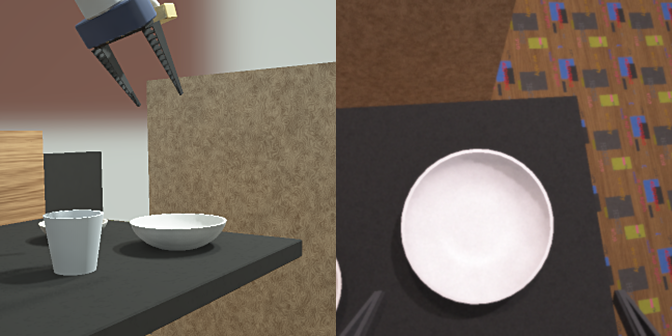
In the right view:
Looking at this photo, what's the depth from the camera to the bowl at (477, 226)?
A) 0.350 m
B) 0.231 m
A)
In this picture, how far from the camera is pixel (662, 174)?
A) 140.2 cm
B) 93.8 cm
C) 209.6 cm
A)
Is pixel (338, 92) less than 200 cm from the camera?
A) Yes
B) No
A)
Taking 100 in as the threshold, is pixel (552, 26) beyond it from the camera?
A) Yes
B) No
B)
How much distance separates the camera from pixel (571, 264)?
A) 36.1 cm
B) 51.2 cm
A)
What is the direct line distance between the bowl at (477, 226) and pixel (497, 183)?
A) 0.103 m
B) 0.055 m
B)
